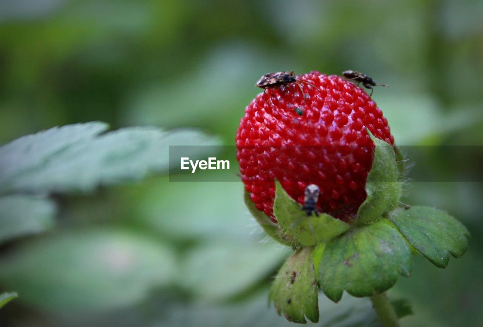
Give the depth of the red strawberry relative to the camera. Answer: 54mm.
I'm about to grab the red strawberry. How wide is it? Answer: 12mm.
